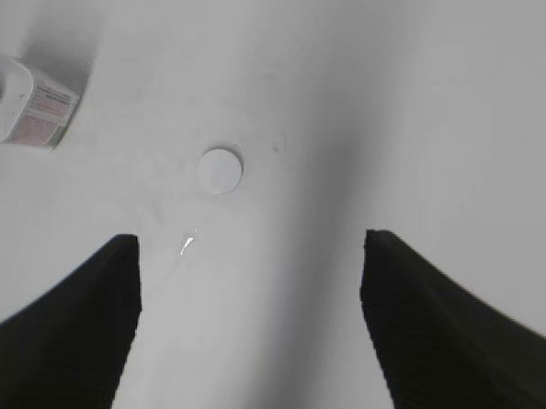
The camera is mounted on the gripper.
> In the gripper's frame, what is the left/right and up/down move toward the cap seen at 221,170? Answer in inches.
left 0.9 in, then down 3.4 in
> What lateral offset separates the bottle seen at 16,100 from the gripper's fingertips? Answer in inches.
left 5.9 in
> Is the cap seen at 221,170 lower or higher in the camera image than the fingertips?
higher
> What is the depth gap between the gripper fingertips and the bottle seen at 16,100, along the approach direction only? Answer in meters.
approx. 0.191 m
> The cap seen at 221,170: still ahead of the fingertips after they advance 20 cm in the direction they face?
yes
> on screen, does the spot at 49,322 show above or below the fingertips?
below
